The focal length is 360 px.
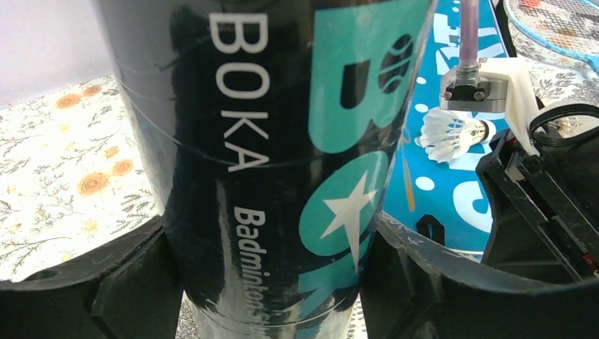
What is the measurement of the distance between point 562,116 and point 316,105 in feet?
0.713

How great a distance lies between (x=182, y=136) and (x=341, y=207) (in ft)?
0.130

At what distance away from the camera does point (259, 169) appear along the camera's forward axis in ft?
0.237

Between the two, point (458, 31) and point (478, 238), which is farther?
point (458, 31)

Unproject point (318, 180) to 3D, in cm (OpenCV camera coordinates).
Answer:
(0.4, 0.2, 7.6)

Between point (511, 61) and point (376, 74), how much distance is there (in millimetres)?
205

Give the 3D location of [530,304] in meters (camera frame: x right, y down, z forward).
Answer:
(0.031, 0.018, 0.050)

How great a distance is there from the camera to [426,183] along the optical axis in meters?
0.407

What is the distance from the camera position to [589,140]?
211 millimetres

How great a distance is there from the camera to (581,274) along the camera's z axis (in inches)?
8.80

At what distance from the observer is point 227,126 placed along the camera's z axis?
66 mm

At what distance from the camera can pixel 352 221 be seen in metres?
0.090

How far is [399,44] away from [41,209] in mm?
486

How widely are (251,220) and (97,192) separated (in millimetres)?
422

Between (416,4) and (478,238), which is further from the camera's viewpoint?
(478,238)

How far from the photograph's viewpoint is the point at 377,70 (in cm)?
6.6

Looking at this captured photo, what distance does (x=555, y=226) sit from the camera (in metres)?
0.224

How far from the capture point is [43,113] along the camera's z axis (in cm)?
53.2

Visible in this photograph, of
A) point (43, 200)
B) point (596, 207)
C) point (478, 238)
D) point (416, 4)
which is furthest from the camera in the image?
point (43, 200)

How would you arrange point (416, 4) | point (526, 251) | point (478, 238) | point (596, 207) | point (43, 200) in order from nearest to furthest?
point (416, 4)
point (596, 207)
point (526, 251)
point (478, 238)
point (43, 200)

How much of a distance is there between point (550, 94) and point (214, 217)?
0.593 metres

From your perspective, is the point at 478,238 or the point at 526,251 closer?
the point at 526,251

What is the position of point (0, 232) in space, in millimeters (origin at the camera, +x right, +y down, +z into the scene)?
(-349, 74, 394)
